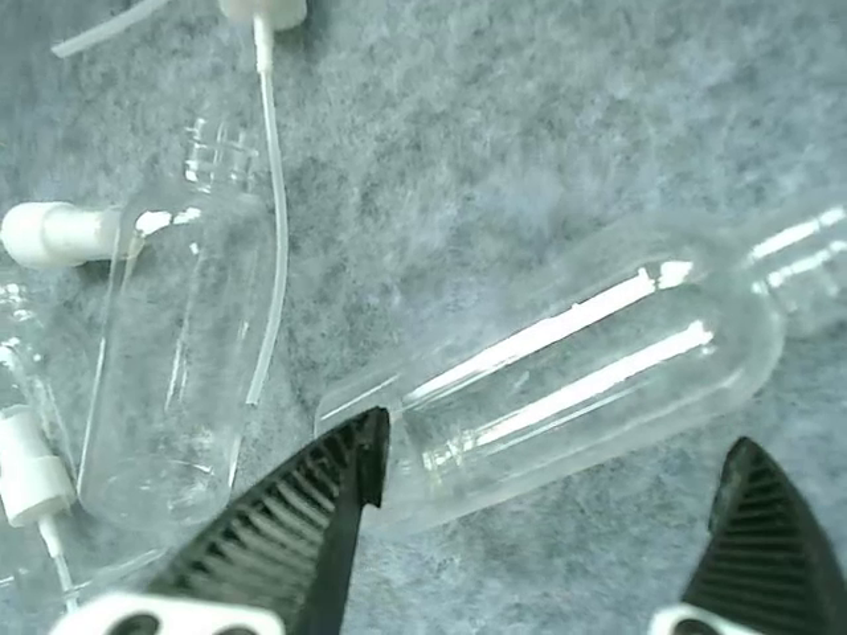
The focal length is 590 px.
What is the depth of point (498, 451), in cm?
15.5
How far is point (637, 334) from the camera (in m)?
0.139
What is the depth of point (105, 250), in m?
0.194
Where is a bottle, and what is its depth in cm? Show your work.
Location: (651, 331)
Edges: (557, 262), (644, 445)
Size in pixels = sqrt((644 - 557)**2 + (445 - 262)**2) = 203 px
Actual size ~ 4.8 cm
Depth = focal length * actual size / size in pixels = 590 * 4.8 / 203 = 14.0 cm
